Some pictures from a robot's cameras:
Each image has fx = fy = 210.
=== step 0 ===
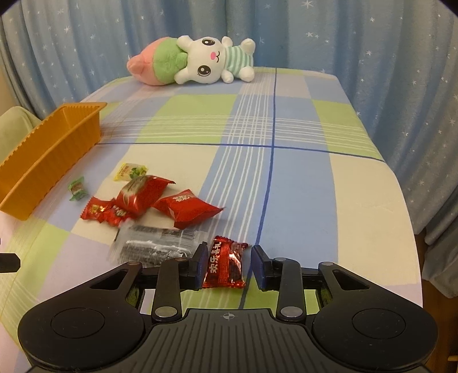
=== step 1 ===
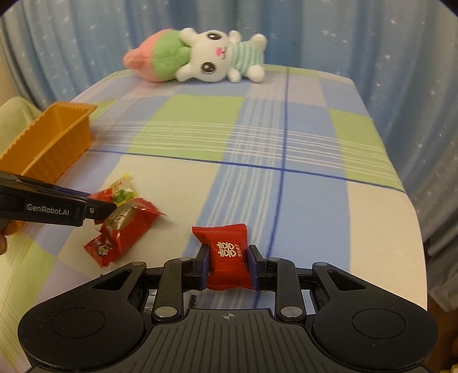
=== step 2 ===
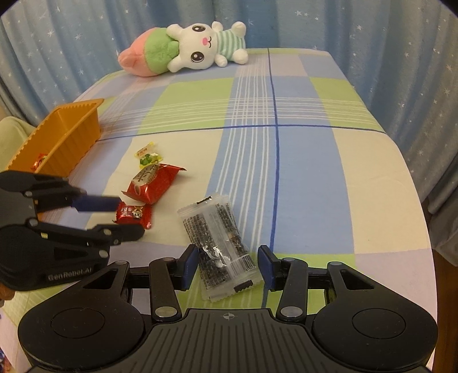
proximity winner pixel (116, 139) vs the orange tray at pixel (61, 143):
the orange tray at pixel (61, 143)
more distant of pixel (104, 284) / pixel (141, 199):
pixel (141, 199)
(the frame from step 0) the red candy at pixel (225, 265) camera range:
6.3 inches
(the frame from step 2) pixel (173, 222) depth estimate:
8.2 inches
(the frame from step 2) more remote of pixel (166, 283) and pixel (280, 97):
pixel (280, 97)
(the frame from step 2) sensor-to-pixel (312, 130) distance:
10.1 inches
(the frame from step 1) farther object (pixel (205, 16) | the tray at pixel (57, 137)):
pixel (205, 16)
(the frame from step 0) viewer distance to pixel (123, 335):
1.7 inches
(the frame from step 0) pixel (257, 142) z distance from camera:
11.1 inches
